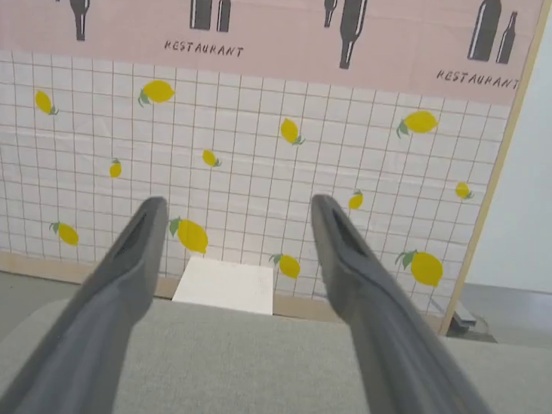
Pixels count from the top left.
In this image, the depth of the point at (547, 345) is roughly 109.5cm.
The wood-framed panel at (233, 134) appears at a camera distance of 86.0cm.
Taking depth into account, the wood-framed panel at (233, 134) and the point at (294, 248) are 33.0cm apart.
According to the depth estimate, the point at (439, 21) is 79.0cm from the camera.
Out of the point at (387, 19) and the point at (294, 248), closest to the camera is the point at (387, 19).
